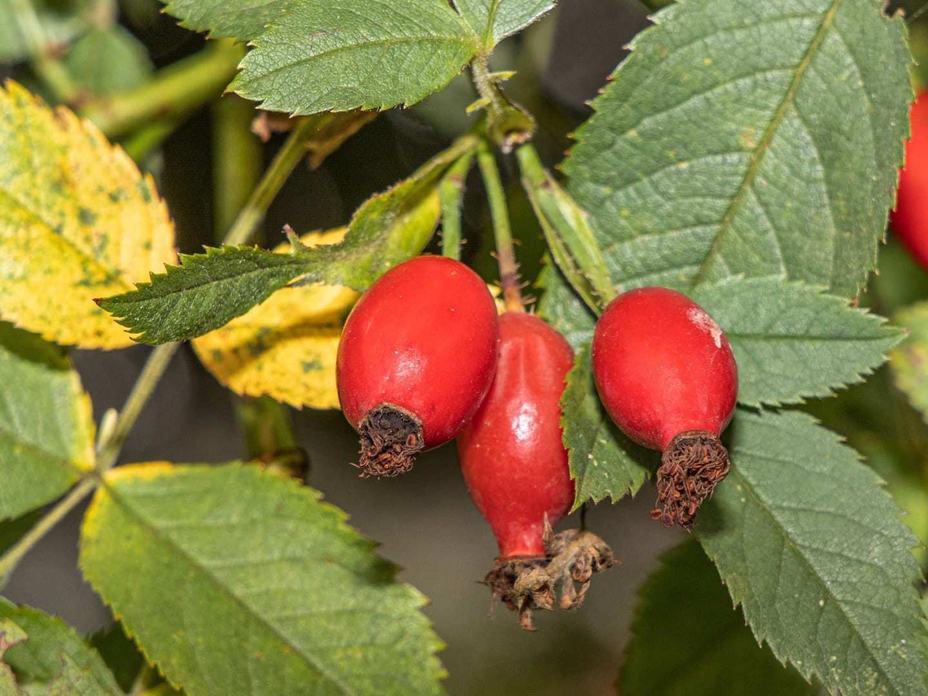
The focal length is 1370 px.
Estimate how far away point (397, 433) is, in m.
0.097
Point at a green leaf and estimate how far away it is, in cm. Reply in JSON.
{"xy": [270, 271], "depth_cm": 10.0}
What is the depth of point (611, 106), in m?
0.118
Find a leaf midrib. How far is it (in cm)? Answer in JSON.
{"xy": [816, 575], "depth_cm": 10.6}
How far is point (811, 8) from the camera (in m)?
0.121
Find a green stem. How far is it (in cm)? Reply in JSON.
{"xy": [501, 229], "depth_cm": 11.1}
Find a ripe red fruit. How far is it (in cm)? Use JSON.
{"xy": [520, 439], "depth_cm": 10.3}
